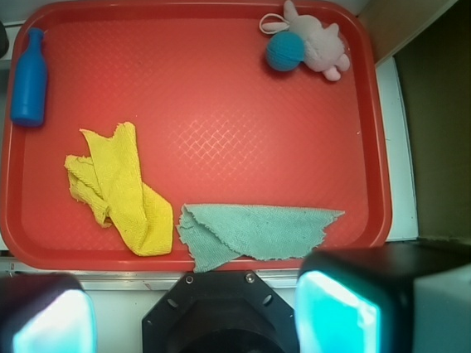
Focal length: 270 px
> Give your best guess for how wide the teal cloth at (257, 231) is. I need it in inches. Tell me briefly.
The teal cloth at (257, 231) has a width of 2.3 in.
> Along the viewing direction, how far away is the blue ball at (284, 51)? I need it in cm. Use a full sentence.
The camera sees the blue ball at (284, 51) at a depth of 27.8 cm.
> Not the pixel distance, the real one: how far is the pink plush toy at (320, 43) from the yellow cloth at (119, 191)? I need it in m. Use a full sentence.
The 3D distance between the pink plush toy at (320, 43) and the yellow cloth at (119, 191) comes to 0.266 m.
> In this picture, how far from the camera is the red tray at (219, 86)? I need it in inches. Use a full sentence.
The range from the camera to the red tray at (219, 86) is 12.2 in.
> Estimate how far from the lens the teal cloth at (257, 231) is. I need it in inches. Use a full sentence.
The camera sees the teal cloth at (257, 231) at a depth of 11.4 in.
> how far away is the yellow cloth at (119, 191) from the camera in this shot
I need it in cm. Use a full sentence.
From the lens, the yellow cloth at (119, 191) is about 28.8 cm away.
